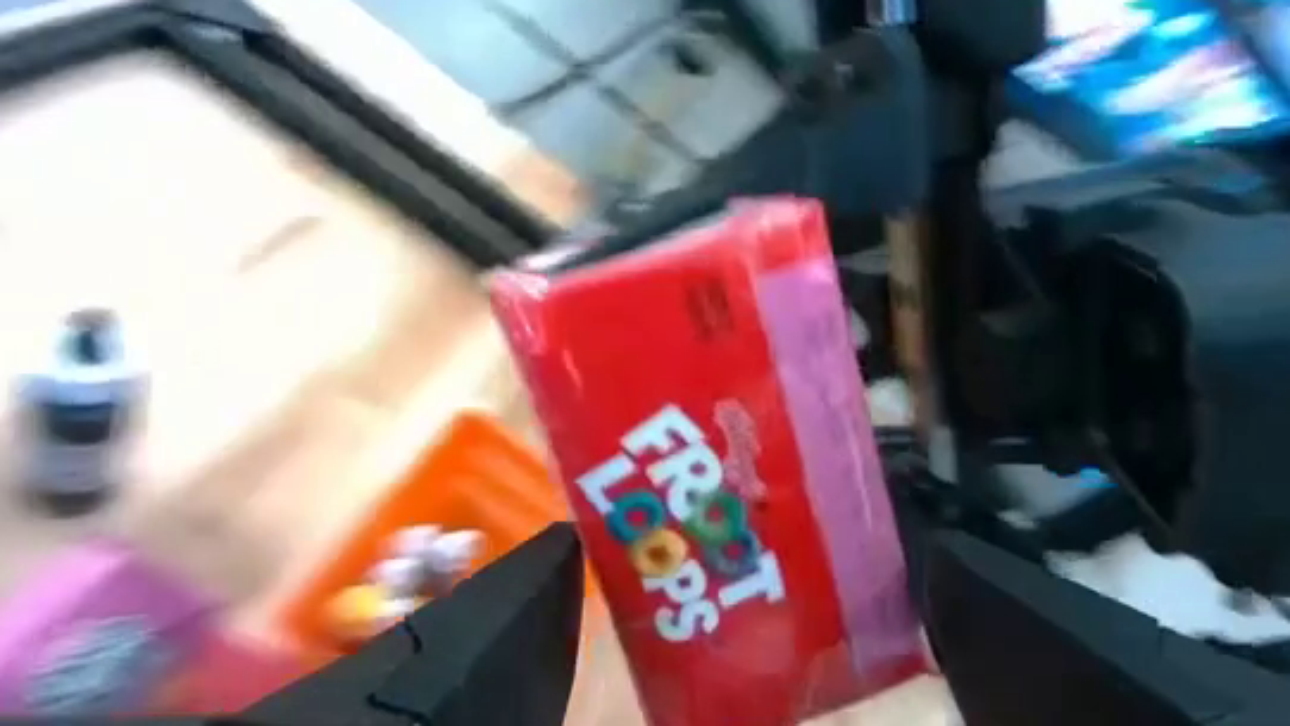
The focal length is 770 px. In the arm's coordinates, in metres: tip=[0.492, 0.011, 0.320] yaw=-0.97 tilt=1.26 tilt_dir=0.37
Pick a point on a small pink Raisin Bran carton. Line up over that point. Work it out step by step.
Small pink Raisin Bran carton: at (79, 653)
Spot straight below the gripper: (758, 559)
Gap right in the picture ≈ -0.086 m
Gap up in the picture ≈ 0.037 m (as if seen from straight overhead; perspective puts the point's pixel below the landing spot)
Picture right, in the arm's axes = (cos(yaw), sin(yaw)) = (cos(-0.97), sin(-0.97)) = (0.565, -0.825)
Picture up, in the arm's axes = (-sin(yaw), cos(yaw)) = (0.825, 0.565)
Move = gap right × picture right + gap up × picture up = -0.086 × (0.565, -0.825) + 0.037 × (0.825, 0.565) = (-0.018, 0.092) m
Target = tip + move = (0.492, 0.011) + (-0.018, 0.092) = (0.474, 0.103) m
Distance to move = √((-0.018)² + 0.092²) = 0.094 m
Lined up to begin with (within 0.02 m)? 0.094 ≥ 0.02, so no
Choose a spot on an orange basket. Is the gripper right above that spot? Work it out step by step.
Orange basket: at (477, 486)
Spot straight below the gripper: (758, 559)
Gap right in the picture ≈ 0.021 m (as if seen from straight overhead; perspective puts the point's pixel left of the landing spot)
Gap up in the picture ≈ 0.213 m
Picture right, in the arm's axes = (cos(yaw), sin(yaw)) = (cos(-0.97), sin(-0.97)) = (0.565, -0.825)
Picture up, in the arm's axes = (-sin(yaw), cos(yaw)) = (0.825, 0.565)
Move = gap right × picture right + gap up × picture up = 0.021 × (0.565, -0.825) + 0.213 × (0.825, 0.565) = (0.188, 0.103) m
Target = tip + move = (0.492, 0.011) + (0.188, 0.103) = (0.680, 0.114) m
Distance to move = √(0.188² + 0.103²) = 0.214 m
Lined up (within 0.02 m)? 0.214 ≥ 0.02, so no
